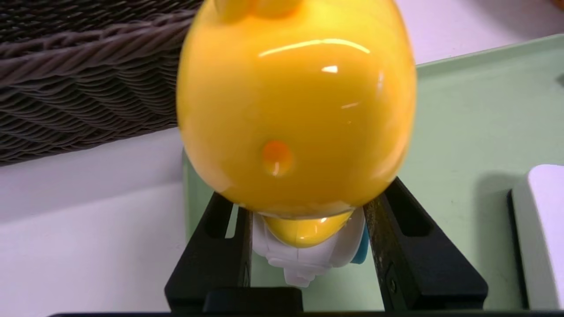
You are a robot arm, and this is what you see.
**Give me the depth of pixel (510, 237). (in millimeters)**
153 mm

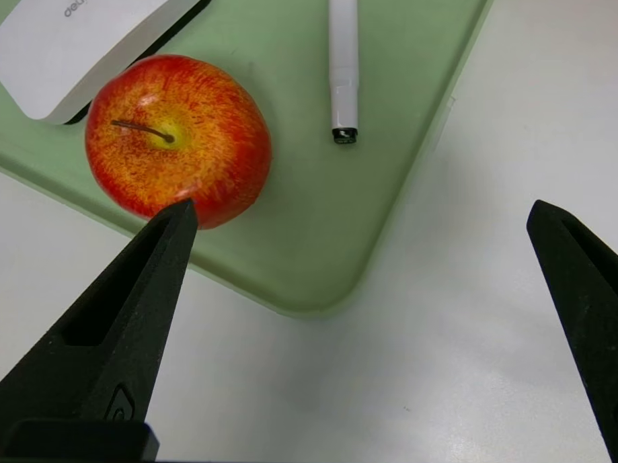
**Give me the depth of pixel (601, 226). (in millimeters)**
210 mm

